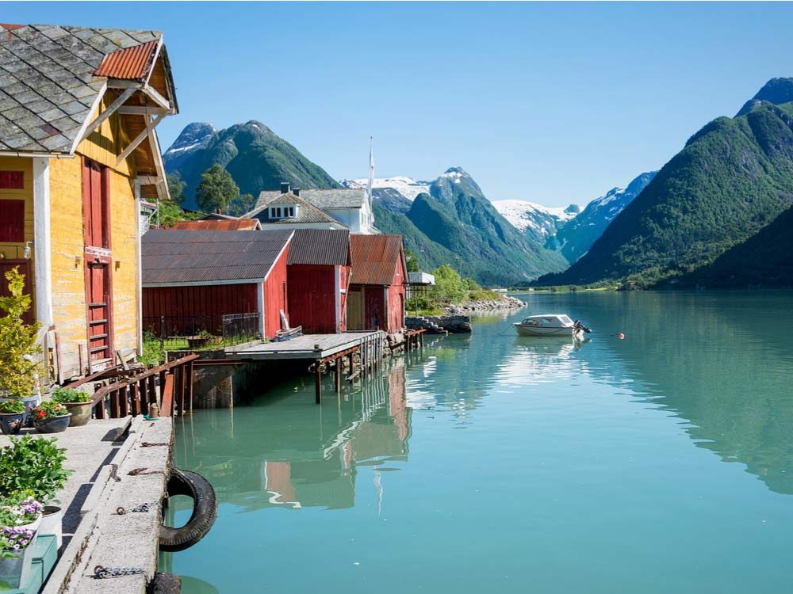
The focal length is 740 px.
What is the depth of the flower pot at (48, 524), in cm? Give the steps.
Endpoints: (58, 505), (57, 548)
Physical span ≈ 38.6 cm
Apparent span = √((58 - 57)² + (548 - 505)²) = 43 px
Depth = focal length × physical span / apparent span = 740 × 38.6 / 43 = 664.3 cm
